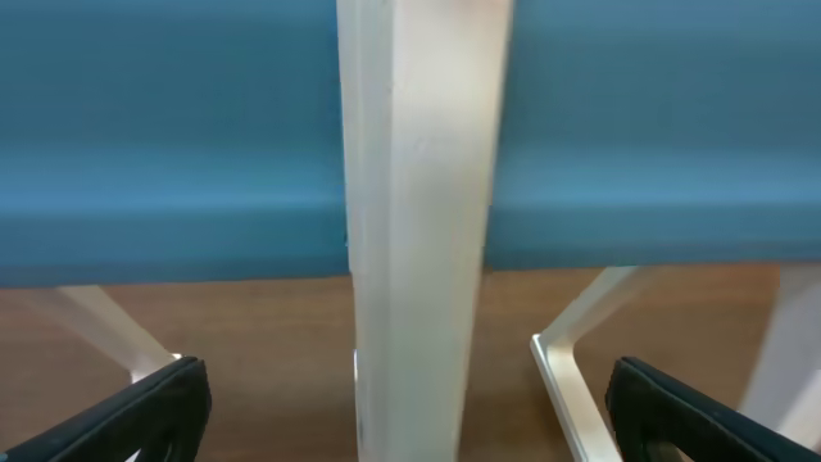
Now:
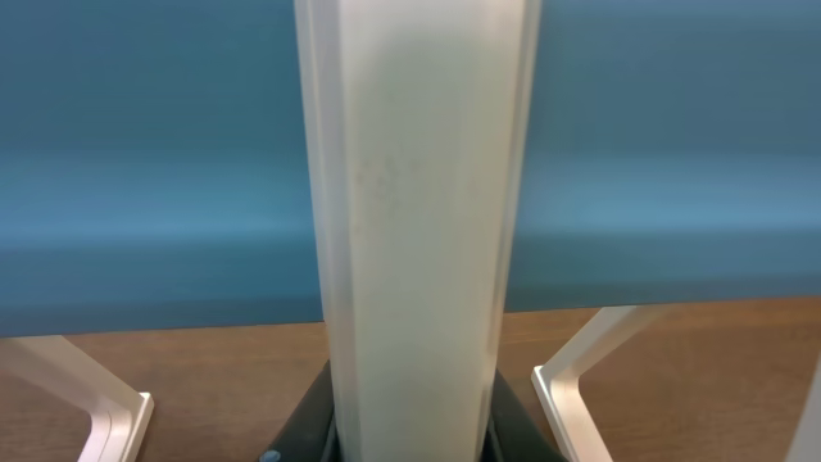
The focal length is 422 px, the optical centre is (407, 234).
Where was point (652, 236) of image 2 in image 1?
[618, 212]
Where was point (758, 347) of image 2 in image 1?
[741, 320]
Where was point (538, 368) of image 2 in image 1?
[536, 336]
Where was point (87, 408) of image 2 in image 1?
[128, 365]
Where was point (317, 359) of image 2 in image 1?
[332, 327]
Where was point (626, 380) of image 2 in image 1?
[616, 349]
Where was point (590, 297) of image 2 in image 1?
[569, 259]
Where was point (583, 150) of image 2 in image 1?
[563, 145]
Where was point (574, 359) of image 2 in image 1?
[569, 326]
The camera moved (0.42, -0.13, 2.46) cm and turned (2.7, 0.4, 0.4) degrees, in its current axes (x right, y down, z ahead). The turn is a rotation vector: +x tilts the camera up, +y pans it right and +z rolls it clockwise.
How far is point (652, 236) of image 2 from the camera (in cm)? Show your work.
Same point in image 1: (618, 212)
Lens distortion: small
With the camera's turn undone = (618, 212) rotated by (-2.7, -0.4, -0.4) degrees = (614, 230)
Parallax in x = 614 - 652 = -38 px
Pixels from centre = 614 - 407 = 207 px
Depth = (focal length × move right - pixels from centre × move ahead) / parallax = (422 × 0.42 - 207 × 2.46) / (-38) = (177.24 - 509.22) / (-38) = -331.98 / (-38) = 8.7 cm
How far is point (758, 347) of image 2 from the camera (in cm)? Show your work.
Same point in image 1: (741, 320)
Lens distortion: small
With the camera's turn undone = (741, 320) rotated by (-2.7, -0.4, -0.4) degrees = (740, 338)
Parallax in x = 740 - 758 = -18 px
Pixels from centre = 740 - 407 = 333 px
Depth = (focal length × move right - pixels from centre × move ahead) / parallax = (422 × 0.42 - 333 × 2.46) / (-18) = (177.24 - 819.18) / (-18) = -641.94 / (-18) = 35.7 cm
